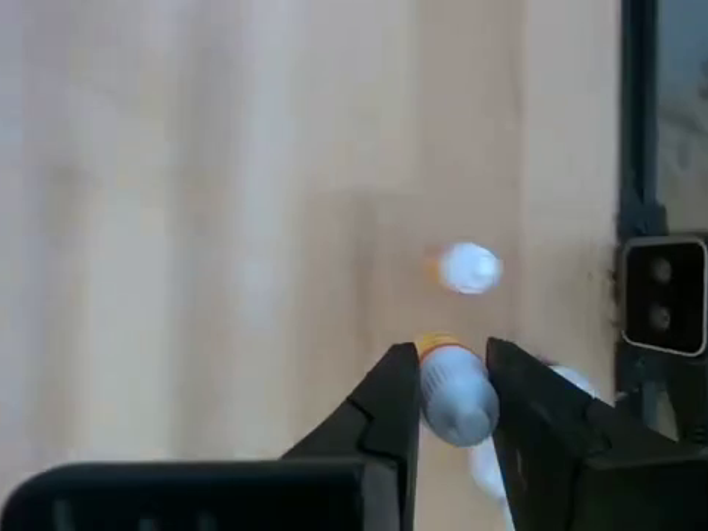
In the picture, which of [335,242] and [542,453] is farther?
[335,242]

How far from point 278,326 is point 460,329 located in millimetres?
75

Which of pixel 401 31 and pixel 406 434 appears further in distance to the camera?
pixel 401 31

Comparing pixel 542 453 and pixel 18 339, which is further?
pixel 18 339

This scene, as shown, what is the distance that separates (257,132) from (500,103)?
0.334 ft

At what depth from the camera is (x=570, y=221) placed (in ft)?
0.654

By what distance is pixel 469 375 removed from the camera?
0.295 ft

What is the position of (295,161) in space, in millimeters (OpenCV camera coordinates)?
(-23, -41, 195)

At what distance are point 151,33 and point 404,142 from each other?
10.7cm

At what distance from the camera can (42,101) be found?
0.627 feet

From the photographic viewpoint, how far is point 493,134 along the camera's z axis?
0.652 ft

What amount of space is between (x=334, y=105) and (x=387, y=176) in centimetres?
3.6

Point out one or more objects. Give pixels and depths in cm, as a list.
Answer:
- orange bottle [447, 387]: 8.9 cm

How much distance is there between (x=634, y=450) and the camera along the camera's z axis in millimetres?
55

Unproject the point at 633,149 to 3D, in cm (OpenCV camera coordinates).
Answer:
(12.6, -5.2, 20.3)

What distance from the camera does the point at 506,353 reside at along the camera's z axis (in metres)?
0.093

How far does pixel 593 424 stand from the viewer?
63 mm

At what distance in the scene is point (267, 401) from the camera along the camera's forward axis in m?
0.192
